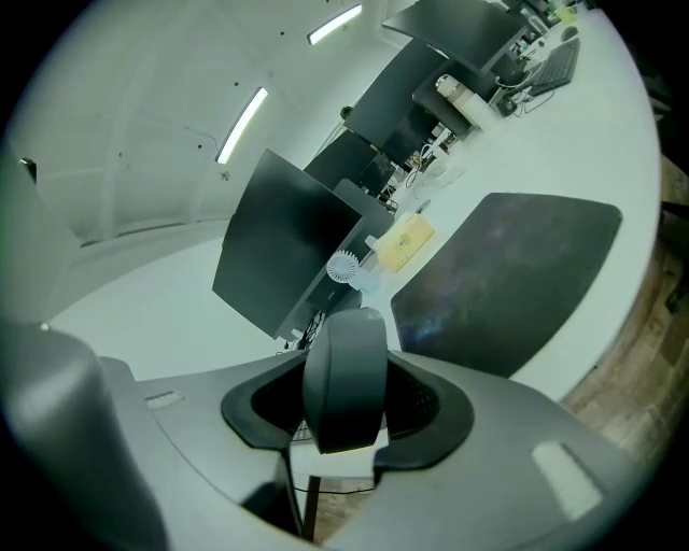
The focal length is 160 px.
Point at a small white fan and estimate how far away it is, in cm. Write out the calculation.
Pixel: (342, 268)
Endpoints: (329, 260), (376, 283)
Size in pixels = √((376 - 329)² + (283 - 260)²) = 52 px
Real size ≈ 11.6 cm
Depth = focal length · real size / size in pixels = 160 · 11.6 / 52 = 35.7 cm
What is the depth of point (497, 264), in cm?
13.1
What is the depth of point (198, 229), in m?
2.210
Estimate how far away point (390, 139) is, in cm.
61.2
